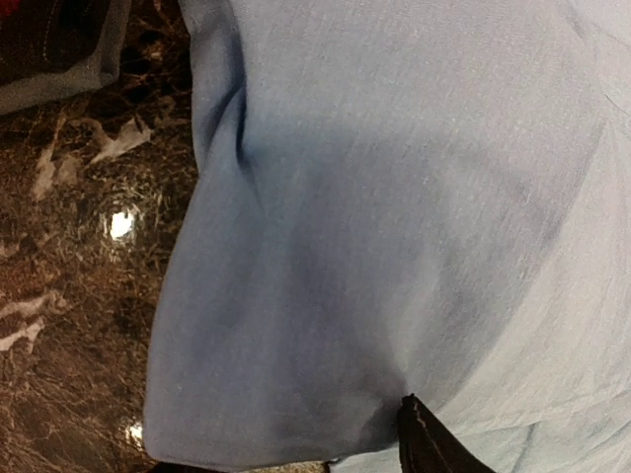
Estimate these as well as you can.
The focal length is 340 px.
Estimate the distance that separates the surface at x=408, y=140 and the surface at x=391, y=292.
4.1cm
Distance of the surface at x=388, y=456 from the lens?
9.5cm
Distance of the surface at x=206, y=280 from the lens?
7.6cm
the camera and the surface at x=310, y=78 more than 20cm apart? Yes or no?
no
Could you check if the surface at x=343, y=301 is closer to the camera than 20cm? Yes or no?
yes
